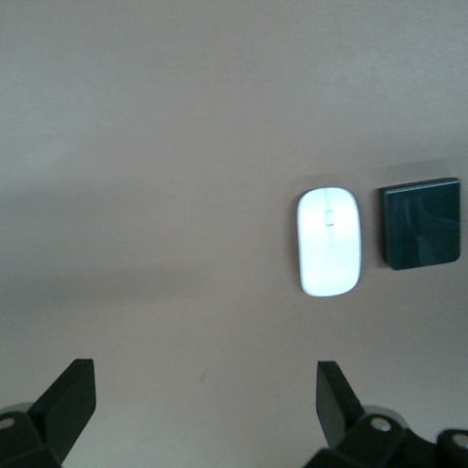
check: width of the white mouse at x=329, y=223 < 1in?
nope
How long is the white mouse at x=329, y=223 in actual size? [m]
0.108m
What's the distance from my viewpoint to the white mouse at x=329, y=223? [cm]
35.8cm
